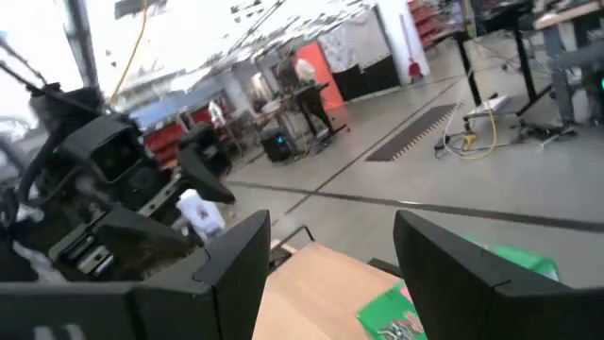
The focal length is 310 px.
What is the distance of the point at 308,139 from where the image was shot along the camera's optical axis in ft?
16.15

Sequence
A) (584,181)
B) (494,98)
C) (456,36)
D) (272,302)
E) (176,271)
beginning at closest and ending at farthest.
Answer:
(176,271) < (272,302) < (584,181) < (456,36) < (494,98)

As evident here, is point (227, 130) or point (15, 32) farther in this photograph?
point (227, 130)

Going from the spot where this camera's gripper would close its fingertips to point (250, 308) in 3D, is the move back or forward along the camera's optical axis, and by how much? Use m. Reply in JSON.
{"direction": "back", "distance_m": 0.027}

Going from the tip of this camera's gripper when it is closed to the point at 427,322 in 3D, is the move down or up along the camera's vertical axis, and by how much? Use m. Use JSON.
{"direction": "down", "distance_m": 0.023}

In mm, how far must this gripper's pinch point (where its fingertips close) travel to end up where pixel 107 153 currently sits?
249

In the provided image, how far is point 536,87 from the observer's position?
3000 mm

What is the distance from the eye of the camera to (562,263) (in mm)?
1403

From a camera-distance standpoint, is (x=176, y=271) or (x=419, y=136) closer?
(x=176, y=271)

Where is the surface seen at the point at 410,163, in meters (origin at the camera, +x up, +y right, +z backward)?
(0.077, 1.012, -2.971)

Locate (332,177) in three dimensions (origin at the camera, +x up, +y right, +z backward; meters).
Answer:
(-0.059, 0.301, -3.453)

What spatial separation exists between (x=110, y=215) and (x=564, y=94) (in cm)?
322.3

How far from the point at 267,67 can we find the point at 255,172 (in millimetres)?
2011

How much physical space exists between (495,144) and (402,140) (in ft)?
3.55

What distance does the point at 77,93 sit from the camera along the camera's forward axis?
0.31 metres

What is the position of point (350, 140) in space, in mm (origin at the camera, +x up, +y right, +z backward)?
(447, 632, -4339)

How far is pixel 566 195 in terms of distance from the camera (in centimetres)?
177.0

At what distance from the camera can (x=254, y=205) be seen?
367.5cm

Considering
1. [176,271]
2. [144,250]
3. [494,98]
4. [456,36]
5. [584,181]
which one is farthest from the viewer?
[494,98]

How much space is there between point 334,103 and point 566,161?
400.7cm

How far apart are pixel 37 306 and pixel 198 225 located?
339.5 centimetres

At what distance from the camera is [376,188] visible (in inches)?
110.41

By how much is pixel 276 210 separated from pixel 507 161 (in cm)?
214.6

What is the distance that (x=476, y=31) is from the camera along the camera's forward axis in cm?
259.8

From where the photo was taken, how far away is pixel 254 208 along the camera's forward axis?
358.1 centimetres

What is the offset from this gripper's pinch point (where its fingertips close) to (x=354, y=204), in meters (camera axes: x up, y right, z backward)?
(-0.270, 0.418, -2.603)
